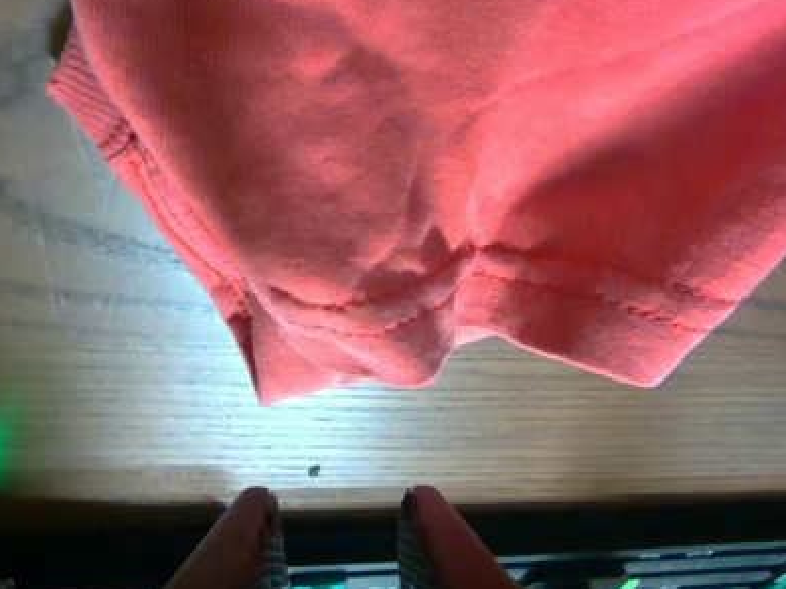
Up or down in my own frame, to aim at the red cloth near 464,132?
=> up
How far in the gripper's pointing direction does the red cloth near 464,132 lie beyond the fingertips (cm)? Digits only.
=> 6.0
how much do we shift the wrist sideways to center the fingers on the red cloth near 464,132
Use cm. Digits only. Positive means right.
=> 2.5
